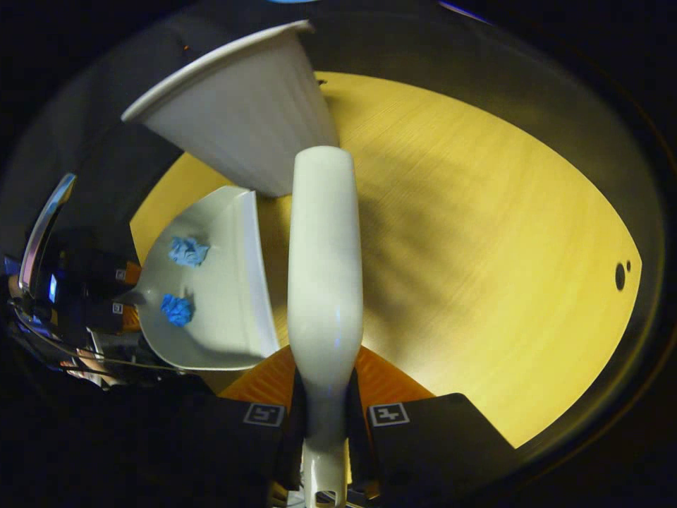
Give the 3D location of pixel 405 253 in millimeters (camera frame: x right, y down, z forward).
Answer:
(57, -1, 186)

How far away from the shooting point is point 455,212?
0.175 metres

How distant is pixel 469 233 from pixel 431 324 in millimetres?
92

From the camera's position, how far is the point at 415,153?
0.200 metres

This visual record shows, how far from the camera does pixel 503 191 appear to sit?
164 mm

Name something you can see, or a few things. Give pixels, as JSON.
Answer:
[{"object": "broom", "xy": [325, 261]}]

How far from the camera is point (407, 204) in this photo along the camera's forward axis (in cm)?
19.1

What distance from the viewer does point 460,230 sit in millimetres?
171

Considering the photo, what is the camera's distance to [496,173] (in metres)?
0.170

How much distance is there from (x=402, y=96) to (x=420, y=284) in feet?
0.906

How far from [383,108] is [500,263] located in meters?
0.243

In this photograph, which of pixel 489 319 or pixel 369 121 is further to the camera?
pixel 369 121

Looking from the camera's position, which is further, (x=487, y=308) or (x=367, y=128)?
(x=367, y=128)

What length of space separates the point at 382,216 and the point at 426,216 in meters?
0.040

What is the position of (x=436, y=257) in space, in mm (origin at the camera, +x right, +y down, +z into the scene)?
(82, 3, 175)

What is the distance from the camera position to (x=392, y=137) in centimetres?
21.2

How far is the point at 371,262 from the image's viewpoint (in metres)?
0.194
